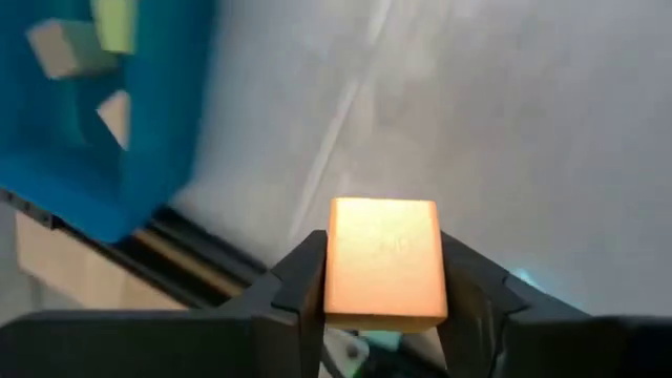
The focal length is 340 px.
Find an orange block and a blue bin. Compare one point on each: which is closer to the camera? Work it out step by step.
Orange block: at (383, 260), depth ~ 8.3 cm
Blue bin: at (138, 147), depth ~ 18.1 cm
Compare the depths: 8.3 < 18.1
Answer: orange block
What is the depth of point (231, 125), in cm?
23.1
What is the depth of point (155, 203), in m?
0.22
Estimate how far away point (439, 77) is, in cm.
18.1
